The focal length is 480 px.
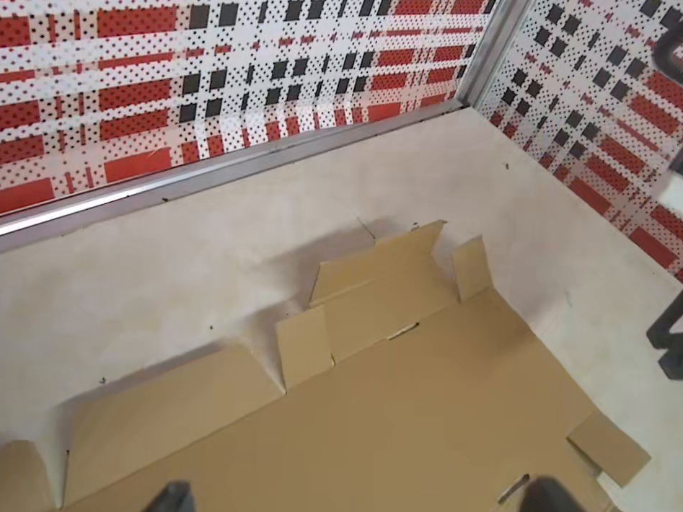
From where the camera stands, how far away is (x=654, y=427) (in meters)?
0.47

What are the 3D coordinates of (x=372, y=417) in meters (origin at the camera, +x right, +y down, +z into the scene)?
(0.026, 0.118, 0.392)

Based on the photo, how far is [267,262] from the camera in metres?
0.46

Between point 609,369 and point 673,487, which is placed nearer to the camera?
point 673,487

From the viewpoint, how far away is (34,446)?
316 millimetres

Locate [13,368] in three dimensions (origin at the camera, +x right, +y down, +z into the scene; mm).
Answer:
(-219, 70, 340)

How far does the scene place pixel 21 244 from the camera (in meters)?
0.40

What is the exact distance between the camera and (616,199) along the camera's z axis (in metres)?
0.73

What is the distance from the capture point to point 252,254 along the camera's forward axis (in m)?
0.46

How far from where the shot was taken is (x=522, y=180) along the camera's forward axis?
2.237 feet

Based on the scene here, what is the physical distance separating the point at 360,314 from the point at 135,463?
0.688 feet

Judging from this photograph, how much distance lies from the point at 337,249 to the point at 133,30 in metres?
0.26

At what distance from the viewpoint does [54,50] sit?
14.78 inches

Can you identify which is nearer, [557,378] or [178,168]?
[557,378]

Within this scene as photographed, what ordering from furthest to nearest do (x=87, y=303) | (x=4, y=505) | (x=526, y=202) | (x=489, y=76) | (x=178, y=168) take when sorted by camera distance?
(x=489, y=76) > (x=526, y=202) > (x=178, y=168) > (x=87, y=303) > (x=4, y=505)

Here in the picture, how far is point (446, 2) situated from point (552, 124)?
0.26m

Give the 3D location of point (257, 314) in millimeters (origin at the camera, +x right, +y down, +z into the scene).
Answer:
(-70, 45, 420)

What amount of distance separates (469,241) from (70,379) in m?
0.38

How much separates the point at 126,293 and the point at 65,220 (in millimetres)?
95

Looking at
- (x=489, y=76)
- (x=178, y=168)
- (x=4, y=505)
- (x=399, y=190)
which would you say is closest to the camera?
(x=4, y=505)

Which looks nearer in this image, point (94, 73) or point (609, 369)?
point (94, 73)

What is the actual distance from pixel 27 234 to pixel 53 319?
89 mm

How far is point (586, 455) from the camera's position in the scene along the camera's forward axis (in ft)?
1.40
